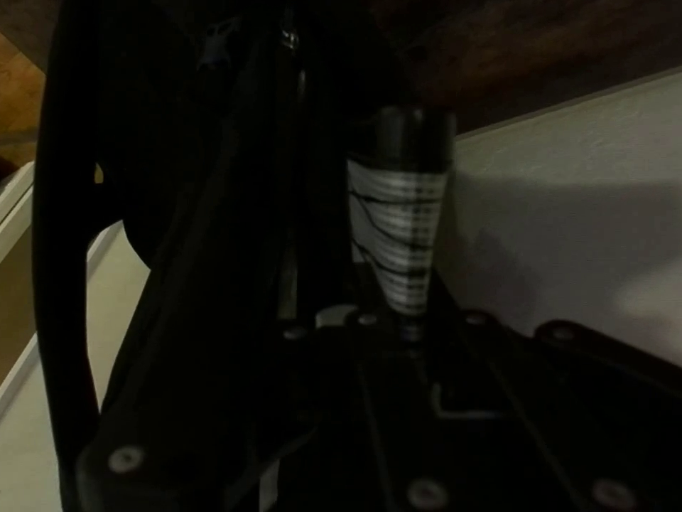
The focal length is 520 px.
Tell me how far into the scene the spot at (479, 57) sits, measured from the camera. Its depth is about 41.8 cm.
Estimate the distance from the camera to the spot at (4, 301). The spot at (4, 301) sits about 187.8 cm away.
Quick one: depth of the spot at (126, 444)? The camera is 8.3 cm from the spot at (126, 444).
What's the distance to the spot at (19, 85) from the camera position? The depth is 171.6 cm.
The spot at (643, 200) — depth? 37.3 cm.
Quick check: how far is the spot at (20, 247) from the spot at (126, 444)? About 226.9 cm apart.
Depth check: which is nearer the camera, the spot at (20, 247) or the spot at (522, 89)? The spot at (522, 89) is nearer the lens.
